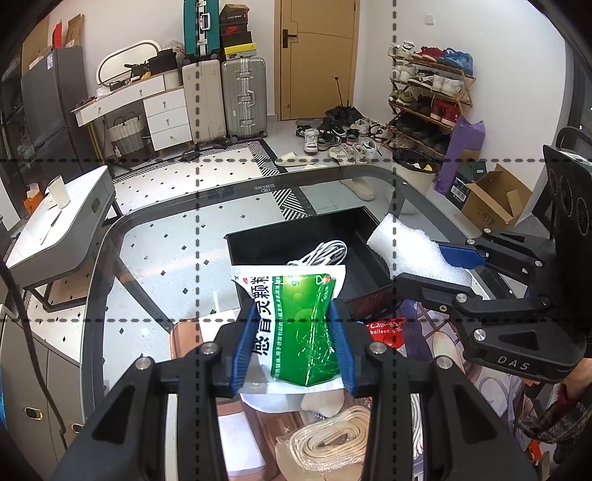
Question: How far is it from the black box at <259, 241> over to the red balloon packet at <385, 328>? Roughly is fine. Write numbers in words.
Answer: seventeen centimetres

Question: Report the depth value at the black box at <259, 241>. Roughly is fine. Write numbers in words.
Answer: twenty-six centimetres

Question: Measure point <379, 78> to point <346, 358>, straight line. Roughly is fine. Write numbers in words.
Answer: two hundred fifty centimetres

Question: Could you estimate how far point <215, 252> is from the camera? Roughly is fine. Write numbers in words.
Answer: eighty-nine centimetres

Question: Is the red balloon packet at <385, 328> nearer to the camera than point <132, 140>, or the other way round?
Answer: the red balloon packet at <385, 328>

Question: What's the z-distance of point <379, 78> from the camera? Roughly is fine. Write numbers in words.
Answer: one hundred seventy centimetres

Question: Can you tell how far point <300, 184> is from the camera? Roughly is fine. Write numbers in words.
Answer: fifty centimetres

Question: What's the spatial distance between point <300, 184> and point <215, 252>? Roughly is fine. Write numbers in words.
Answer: fifty-four centimetres

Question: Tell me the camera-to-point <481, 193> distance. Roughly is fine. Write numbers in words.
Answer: ninety-one centimetres

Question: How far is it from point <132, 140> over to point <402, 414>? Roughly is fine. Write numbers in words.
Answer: two hundred sixteen centimetres

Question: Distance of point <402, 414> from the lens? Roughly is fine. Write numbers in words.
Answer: four centimetres

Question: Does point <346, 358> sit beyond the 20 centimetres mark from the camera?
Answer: nope

